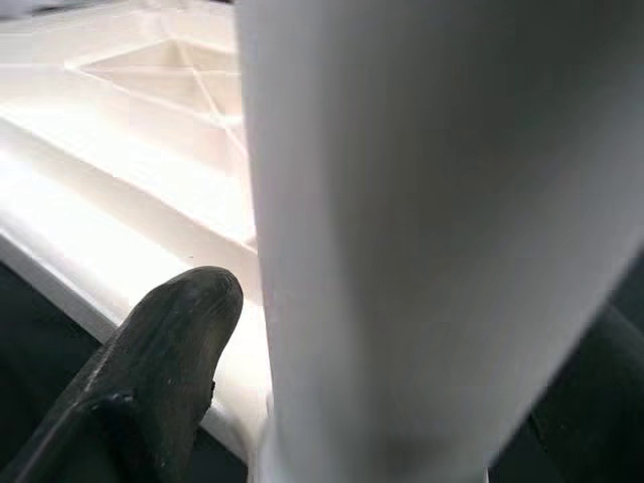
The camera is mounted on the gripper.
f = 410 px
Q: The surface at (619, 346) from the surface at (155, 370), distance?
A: approx. 2.9 inches
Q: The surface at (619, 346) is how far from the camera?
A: approx. 2.6 inches
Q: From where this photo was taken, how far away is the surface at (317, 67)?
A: approx. 3.4 inches
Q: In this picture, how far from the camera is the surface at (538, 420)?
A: approx. 2.8 inches
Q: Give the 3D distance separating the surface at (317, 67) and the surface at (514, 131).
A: approx. 1.6 inches
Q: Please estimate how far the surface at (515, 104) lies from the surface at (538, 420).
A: approx. 2.3 inches
